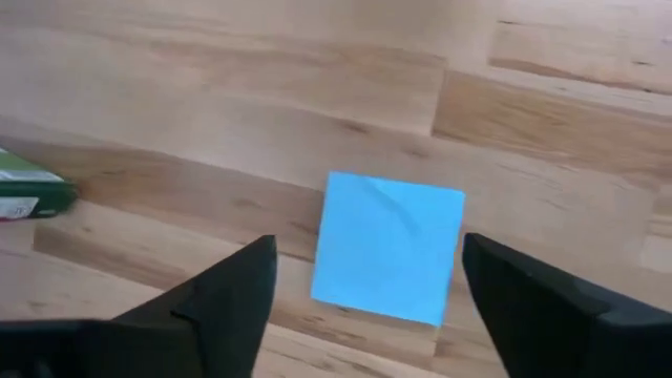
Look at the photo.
Measured from the camera, the blue notepad near [389, 247] is 19.0 centimeters away.
The lateral correction needed for the blue notepad near [389, 247] is to the right.
